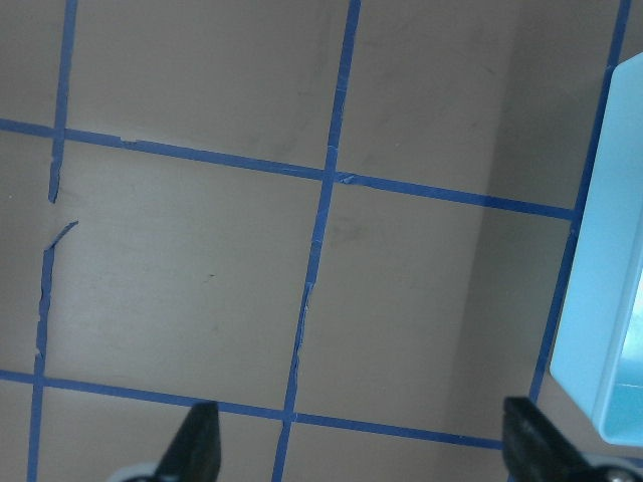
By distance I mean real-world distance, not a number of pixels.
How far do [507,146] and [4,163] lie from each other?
46.1 cm

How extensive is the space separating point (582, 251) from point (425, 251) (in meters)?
0.142

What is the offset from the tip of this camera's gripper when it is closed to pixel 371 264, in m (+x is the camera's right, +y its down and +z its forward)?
(0.031, -0.035, 0.282)

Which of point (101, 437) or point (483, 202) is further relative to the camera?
point (101, 437)

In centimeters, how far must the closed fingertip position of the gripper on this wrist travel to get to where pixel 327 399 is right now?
31.9

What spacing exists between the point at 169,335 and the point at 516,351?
0.340 m

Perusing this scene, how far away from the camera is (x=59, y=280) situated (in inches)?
17.27

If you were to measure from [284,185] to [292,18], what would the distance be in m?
0.146

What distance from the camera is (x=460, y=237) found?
1.441 ft

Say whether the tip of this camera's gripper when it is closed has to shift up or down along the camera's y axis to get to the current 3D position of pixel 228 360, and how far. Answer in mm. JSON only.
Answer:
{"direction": "down", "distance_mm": 60}

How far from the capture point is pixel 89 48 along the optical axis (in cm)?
40.8

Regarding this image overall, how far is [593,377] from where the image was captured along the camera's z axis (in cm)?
37.8

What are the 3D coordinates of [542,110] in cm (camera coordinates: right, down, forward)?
(19.5, -11.6, 42.3)

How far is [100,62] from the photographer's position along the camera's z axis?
0.410 metres

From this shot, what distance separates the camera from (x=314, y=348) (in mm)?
454

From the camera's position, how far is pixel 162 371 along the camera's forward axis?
454 millimetres

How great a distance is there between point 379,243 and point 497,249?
113mm

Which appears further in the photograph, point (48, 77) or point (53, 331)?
point (53, 331)

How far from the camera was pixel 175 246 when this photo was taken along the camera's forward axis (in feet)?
1.430

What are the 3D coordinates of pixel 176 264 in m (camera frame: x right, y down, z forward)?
(-0.143, 0.025, 0.438)

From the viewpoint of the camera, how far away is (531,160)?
429mm

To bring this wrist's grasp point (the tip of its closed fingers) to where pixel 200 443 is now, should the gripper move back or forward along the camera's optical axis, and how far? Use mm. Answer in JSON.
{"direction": "back", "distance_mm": 37}

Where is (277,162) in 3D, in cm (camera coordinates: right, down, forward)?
(-4.6, -6.9, 42.6)

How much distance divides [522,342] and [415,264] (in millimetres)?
134
